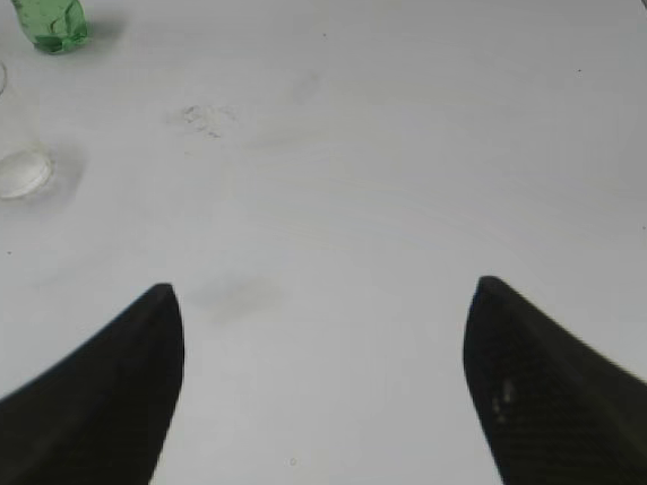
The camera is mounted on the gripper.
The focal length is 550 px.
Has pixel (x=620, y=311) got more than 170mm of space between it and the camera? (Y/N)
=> Y.
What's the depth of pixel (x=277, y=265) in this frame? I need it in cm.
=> Roughly 39.1cm.
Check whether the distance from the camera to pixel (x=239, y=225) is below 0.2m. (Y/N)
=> N.
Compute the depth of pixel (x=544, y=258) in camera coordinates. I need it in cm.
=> Roughly 38.4cm.
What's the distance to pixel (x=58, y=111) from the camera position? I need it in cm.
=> Roughly 49.9cm.
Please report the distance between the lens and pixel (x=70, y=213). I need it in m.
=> Roughly 0.429m.
